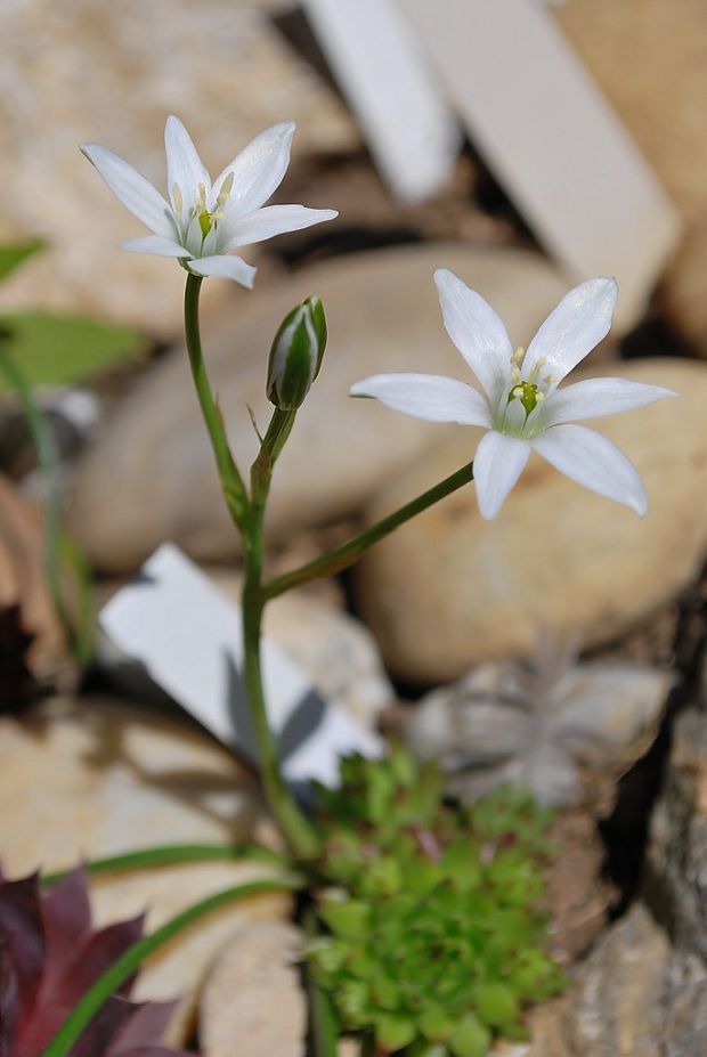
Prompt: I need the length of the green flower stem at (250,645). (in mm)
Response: About 63 millimetres

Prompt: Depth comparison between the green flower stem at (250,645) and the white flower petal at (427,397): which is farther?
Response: The green flower stem

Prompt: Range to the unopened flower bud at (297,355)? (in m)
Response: About 0.193 metres

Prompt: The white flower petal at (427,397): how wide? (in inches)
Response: About 0.2 inches

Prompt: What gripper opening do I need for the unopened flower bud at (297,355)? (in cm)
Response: About 0.6 centimetres

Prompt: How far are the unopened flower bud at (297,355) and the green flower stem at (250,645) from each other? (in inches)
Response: About 2.2 inches

